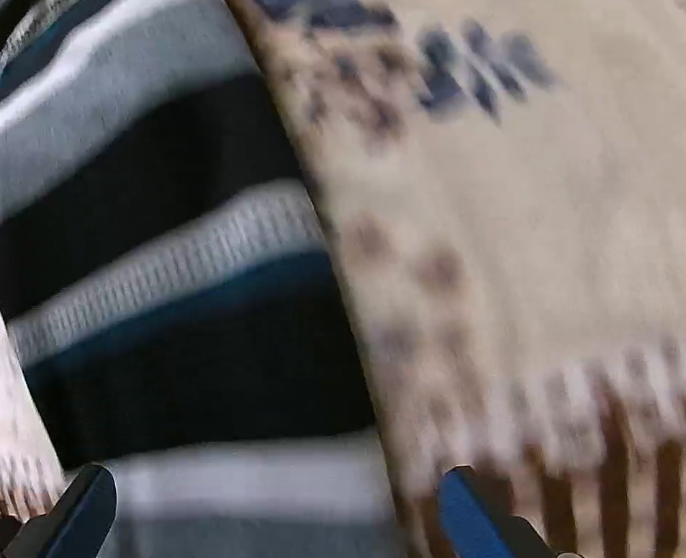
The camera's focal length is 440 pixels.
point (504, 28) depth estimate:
19.1 cm.
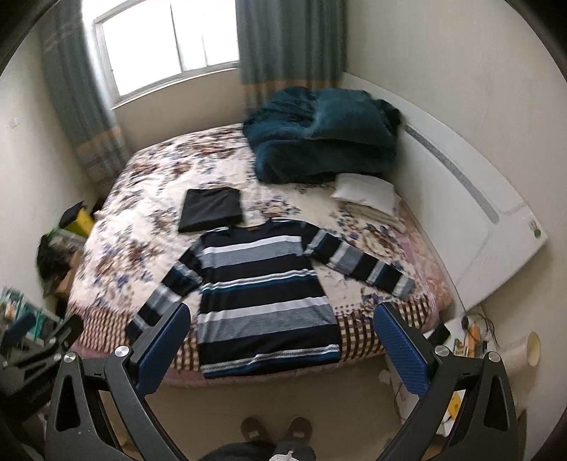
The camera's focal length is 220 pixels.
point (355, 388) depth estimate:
88.1 cm.
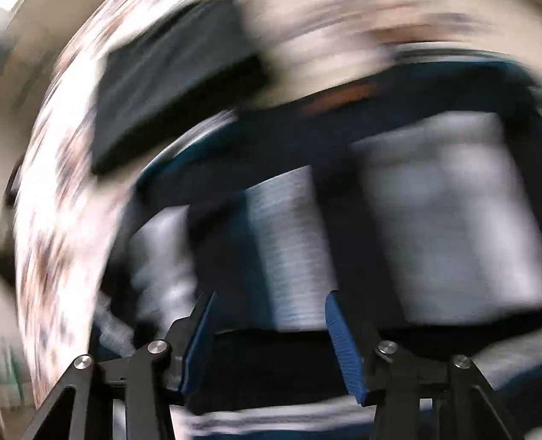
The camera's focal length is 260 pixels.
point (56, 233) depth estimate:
36.2 cm.
